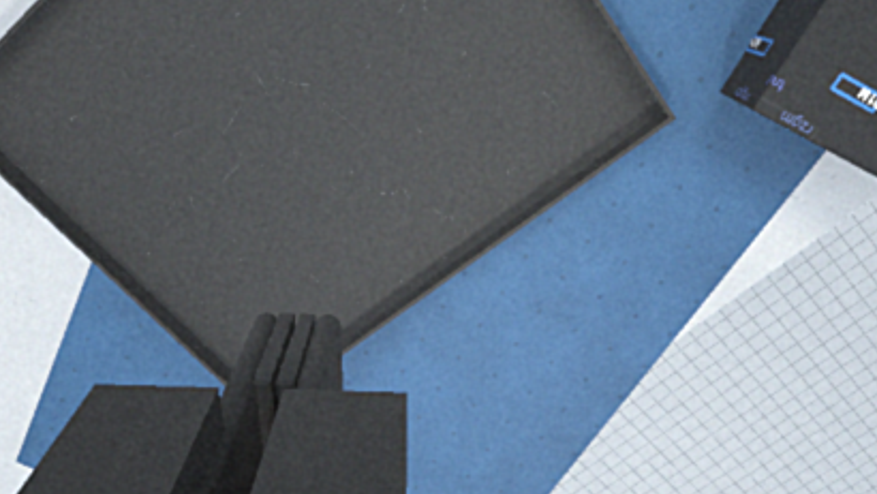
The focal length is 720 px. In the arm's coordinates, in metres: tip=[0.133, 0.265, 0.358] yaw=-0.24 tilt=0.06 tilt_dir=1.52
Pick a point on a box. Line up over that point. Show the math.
Box: at (865, 75)
Spot straight below the gripper: (404, 87)
Gap right in the image ≈ 0.196 m
Gap up in the image ≈ 0.018 m
Image right, in the arm's axes = (cos(yaw), sin(yaw)) = (cos(-0.24), sin(-0.24)) = (0.971, -0.238)
Image up, in the arm's axes = (-sin(yaw), cos(yaw)) = (0.238, 0.971)
Move = gap right × image right + gap up × image up = 0.196 × (0.971, -0.238) + 0.018 × (0.238, 0.971) = (0.195, -0.029) m
New position = tip + move = (0.133, 0.265) + (0.195, -0.029) = (0.328, 0.236) m
Distance to move = √(0.195² + (-0.029)²) = 0.197 m
Lined up before moving (within 0.02 m)? 0.197 ≥ 0.02, so no
